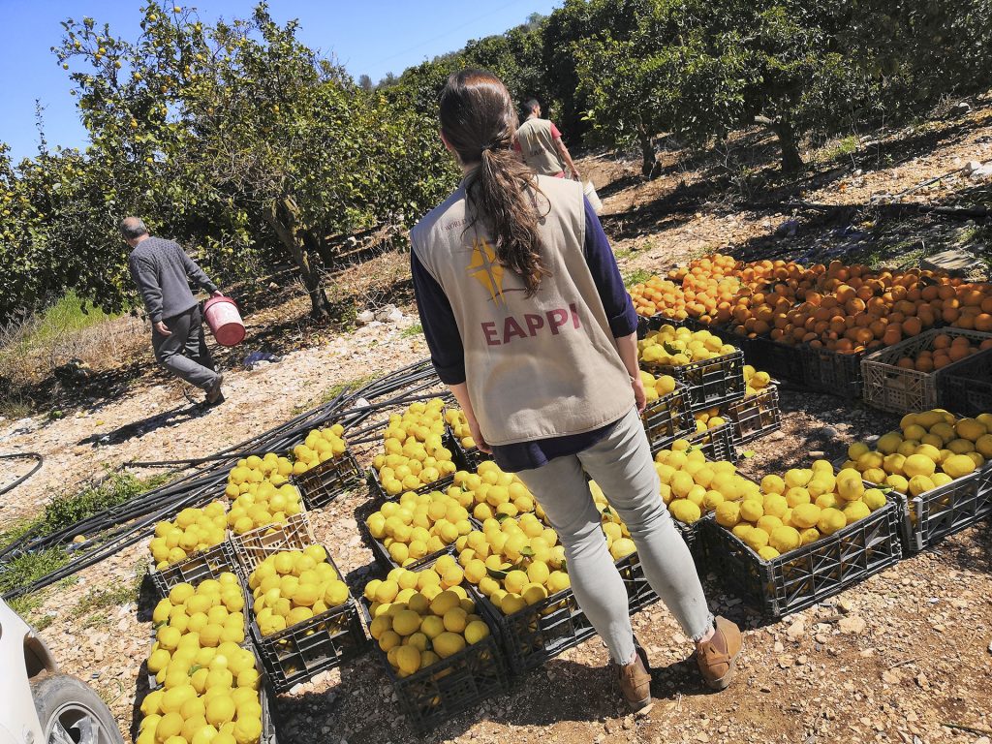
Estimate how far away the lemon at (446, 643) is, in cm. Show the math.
Opposite edges: (434, 651), (461, 635)
True size ≈ 14.4 cm
Apparent size = √((461 - 434)² + (651 - 635)²) = 31 px
Focal length ≈ 690 px
Distance from the camera = focal length · true size / apparent size = 690 · 14.4 / 31 = 320.5 cm
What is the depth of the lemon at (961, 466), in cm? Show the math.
Opposite edges: (941, 466), (977, 466)
True size ≈ 17.9 cm
Apparent size = 977 - 941 = 36 px
Distance from the camera = focal length · true size / apparent size = 690 · 17.9 / 36 = 343.1 cm
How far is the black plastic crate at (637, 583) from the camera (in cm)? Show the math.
Opposite edges: (618, 560), (642, 610)
True size ≈ 27.3 cm
Apparent size = √((642 - 618)² + (610 - 560)²) = 55 px
Distance from the camera = focal length · true size / apparent size = 690 · 27.3 / 55 = 342.5 cm
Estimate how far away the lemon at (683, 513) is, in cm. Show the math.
Opposite edges: (668, 509), (701, 509)
True size ≈ 16.8 cm
Apparent size = 701 - 668 = 33 px
Distance from the camera = focal length · true size / apparent size = 690 · 16.8 / 33 = 351.3 cm
